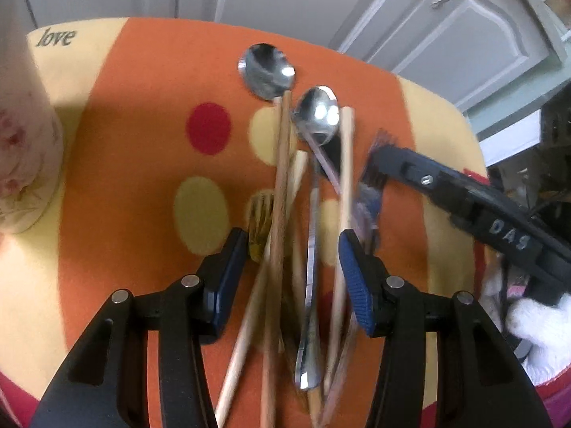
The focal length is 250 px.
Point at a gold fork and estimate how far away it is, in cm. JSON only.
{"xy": [261, 214], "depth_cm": 13.6}
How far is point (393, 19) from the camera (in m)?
0.400
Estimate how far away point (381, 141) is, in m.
0.185
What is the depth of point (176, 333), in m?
0.052
